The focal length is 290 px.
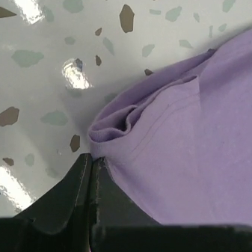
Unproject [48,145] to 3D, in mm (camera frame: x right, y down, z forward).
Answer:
(-59, 15, 221)

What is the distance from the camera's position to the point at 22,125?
0.210m

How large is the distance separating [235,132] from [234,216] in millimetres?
89

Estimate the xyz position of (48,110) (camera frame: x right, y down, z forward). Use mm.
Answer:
(-58, -12, 215)

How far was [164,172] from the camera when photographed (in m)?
0.246

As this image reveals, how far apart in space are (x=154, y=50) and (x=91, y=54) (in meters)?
0.055

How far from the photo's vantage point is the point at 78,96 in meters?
0.222

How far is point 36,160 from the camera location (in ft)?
0.719

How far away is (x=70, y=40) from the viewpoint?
0.694ft

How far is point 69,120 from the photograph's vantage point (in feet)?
0.732

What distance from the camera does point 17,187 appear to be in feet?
0.714

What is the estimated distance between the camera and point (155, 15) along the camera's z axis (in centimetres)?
23.4

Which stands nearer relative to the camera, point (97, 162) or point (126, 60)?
point (97, 162)

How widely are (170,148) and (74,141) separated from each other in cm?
7.9

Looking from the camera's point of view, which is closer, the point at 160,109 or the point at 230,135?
the point at 160,109

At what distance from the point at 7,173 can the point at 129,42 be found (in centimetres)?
13.7

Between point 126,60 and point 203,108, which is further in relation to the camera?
point 203,108
